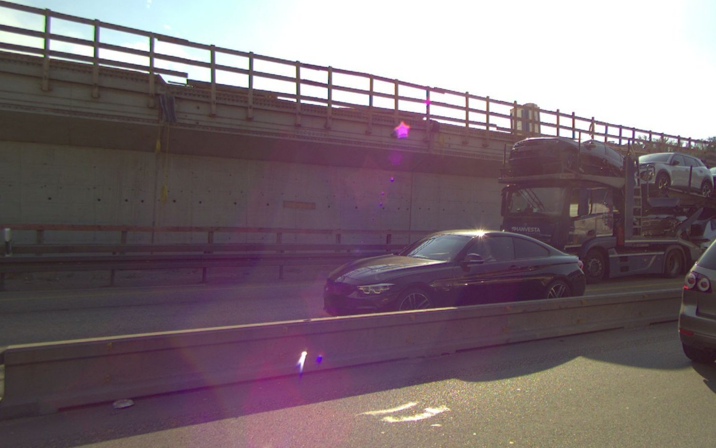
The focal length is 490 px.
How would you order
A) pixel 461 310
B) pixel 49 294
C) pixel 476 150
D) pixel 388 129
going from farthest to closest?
1. pixel 476 150
2. pixel 388 129
3. pixel 49 294
4. pixel 461 310

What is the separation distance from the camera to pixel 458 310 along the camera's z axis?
5.83 metres

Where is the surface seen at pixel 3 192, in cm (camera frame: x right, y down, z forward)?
(-942, -81, 1316)

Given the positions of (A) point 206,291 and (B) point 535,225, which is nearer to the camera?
(A) point 206,291

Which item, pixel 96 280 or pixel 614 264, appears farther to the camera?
pixel 614 264

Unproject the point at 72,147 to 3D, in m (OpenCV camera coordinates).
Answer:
(-8.05, -2.06, 13.92)

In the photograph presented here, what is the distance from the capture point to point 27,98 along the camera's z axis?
40.8 ft

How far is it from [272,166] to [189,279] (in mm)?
5979

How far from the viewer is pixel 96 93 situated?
13218mm

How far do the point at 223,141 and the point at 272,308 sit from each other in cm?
856

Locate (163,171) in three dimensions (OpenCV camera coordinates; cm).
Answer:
(-595, -155, 1507)

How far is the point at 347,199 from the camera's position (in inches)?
717

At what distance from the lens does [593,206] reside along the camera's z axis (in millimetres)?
13108

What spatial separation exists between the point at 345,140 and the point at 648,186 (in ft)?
33.1

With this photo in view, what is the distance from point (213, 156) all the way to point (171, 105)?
7.15ft

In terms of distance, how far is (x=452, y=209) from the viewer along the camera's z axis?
20703 mm

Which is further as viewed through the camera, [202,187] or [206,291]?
[202,187]

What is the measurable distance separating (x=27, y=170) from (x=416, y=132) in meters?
12.4

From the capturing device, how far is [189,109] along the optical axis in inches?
567

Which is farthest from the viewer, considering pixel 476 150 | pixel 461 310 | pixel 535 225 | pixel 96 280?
pixel 476 150

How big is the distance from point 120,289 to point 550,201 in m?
12.3

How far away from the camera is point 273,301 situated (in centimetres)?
885

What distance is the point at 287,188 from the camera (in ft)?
56.0
